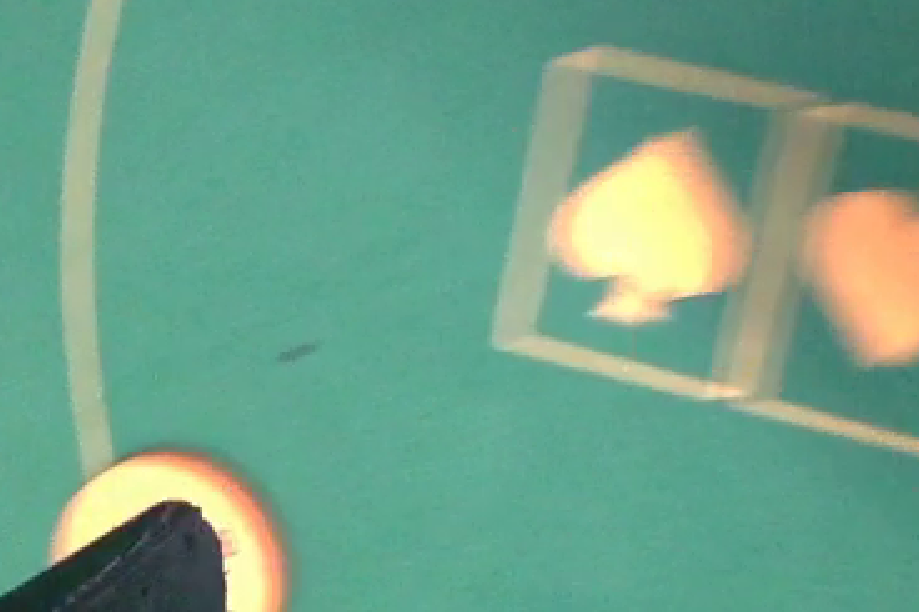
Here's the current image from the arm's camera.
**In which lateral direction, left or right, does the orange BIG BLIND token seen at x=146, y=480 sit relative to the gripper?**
Left

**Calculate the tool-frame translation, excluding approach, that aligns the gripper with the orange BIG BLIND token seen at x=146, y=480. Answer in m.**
Left: 0.093 m and down: 0.063 m

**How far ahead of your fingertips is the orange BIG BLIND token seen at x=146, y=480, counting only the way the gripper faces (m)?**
Around 0.084 m

